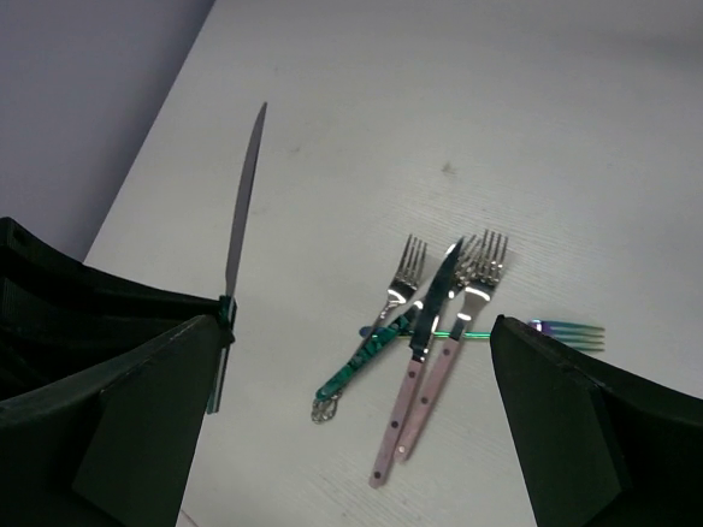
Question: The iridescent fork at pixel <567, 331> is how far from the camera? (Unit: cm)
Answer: approx. 37.3 centimeters

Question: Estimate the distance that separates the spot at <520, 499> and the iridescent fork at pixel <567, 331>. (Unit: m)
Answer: approx. 0.135 meters

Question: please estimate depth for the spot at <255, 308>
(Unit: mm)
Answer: approx. 528 millimeters

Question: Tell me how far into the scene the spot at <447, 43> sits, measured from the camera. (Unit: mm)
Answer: approx. 505 millimeters

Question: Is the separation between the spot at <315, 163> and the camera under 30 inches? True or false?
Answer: true

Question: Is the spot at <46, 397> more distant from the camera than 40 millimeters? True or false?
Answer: true

